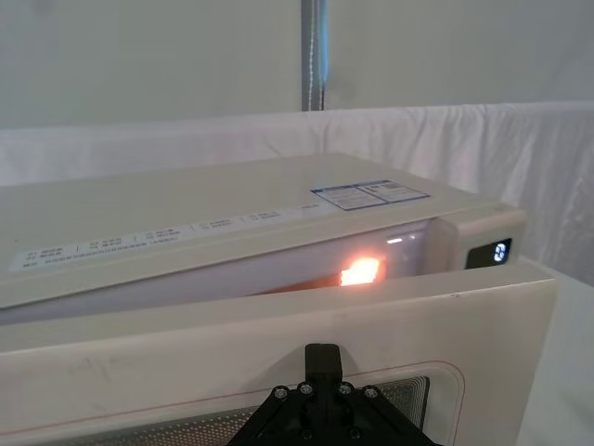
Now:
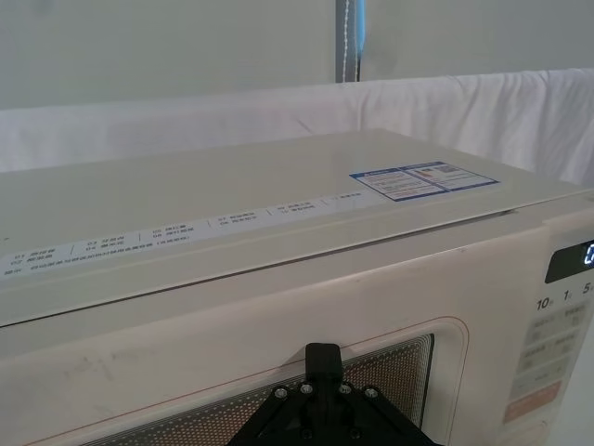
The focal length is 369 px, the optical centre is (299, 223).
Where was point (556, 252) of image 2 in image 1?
[471, 250]
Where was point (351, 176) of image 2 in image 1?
[312, 191]
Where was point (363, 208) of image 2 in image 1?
[319, 216]
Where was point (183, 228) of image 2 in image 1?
[171, 231]
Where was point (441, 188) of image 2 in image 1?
[384, 200]
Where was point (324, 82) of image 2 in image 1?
[290, 110]
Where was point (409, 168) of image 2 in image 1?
[361, 185]
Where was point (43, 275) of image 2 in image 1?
[56, 267]
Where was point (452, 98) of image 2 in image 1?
[404, 127]
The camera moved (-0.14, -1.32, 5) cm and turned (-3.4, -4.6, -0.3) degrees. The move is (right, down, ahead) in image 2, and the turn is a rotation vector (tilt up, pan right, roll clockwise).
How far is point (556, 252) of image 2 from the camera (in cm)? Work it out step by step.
Match in image 1: (471, 250)
Lens distortion: small
Without the rotation = (471, 250) rotated by (3.4, 4.6, 0.3) degrees = (508, 230)
Shift in x = 508 − 556 = -48 px
Pixels from centre = 508 − 299 = 209 px
Depth = (focal length × move right − pixels from centre × move ahead) / shift = (369 × (-0.14) − 209 × 5) / (-48) = (-51.66 − 1045) / (-48) = -1096.66 / (-48) = 22.8 cm
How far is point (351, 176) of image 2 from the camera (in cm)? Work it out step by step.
Match in image 1: (312, 191)
Lens distortion: small
Without the rotation = (312, 191) rotated by (3.4, 4.6, 0.3) degrees = (342, 169)
Shift in x = 342 − 351 = -9 px, too small to triangulate
Depth ≈ 30.2 cm
